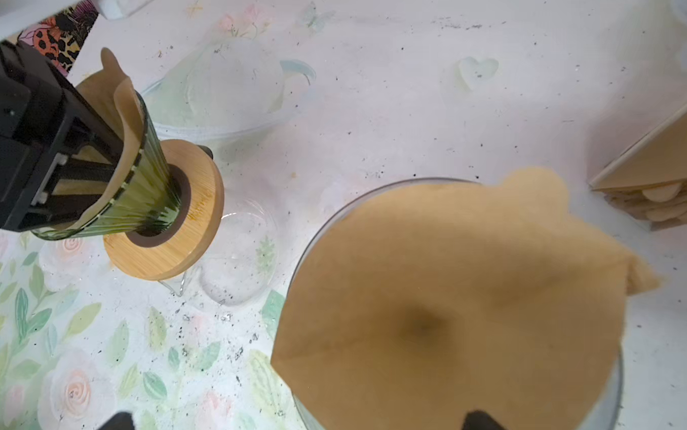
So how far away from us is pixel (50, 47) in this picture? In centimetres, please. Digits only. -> 53
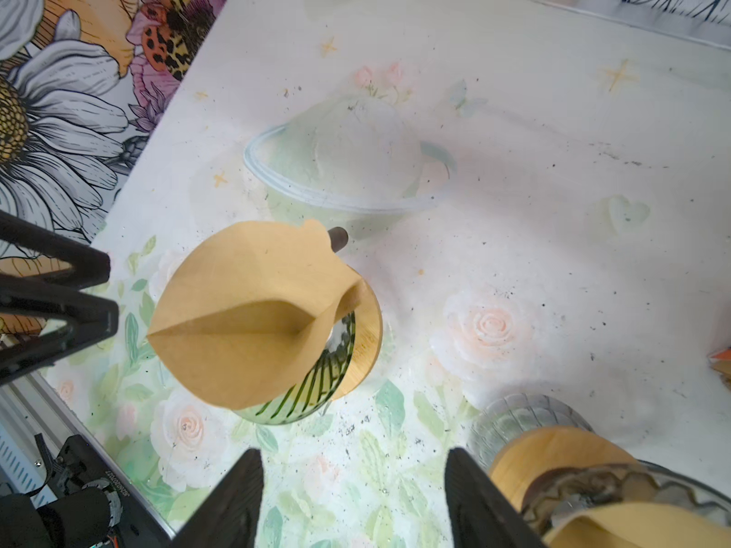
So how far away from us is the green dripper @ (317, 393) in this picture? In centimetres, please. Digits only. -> 15
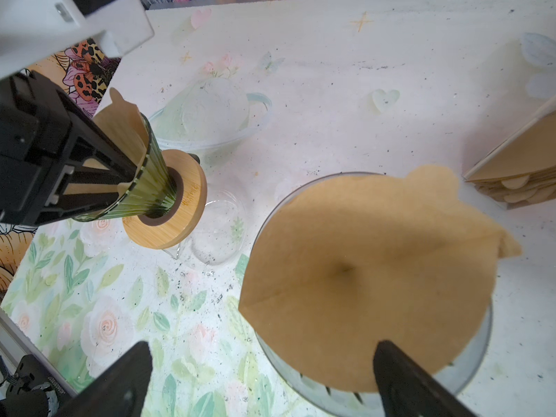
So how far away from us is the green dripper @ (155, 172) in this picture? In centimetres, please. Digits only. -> 19
